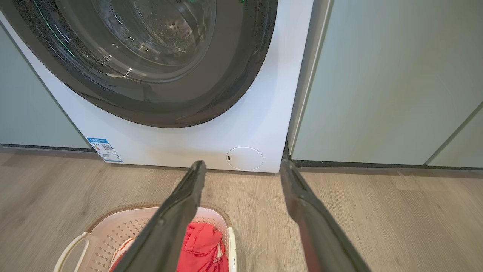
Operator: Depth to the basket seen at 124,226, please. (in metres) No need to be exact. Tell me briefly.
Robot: Depth: 0.41 meters.
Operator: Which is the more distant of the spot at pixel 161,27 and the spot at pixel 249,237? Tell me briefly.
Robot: The spot at pixel 249,237.
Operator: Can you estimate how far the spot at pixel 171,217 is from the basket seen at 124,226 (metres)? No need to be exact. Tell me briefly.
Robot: About 0.45 meters apart.
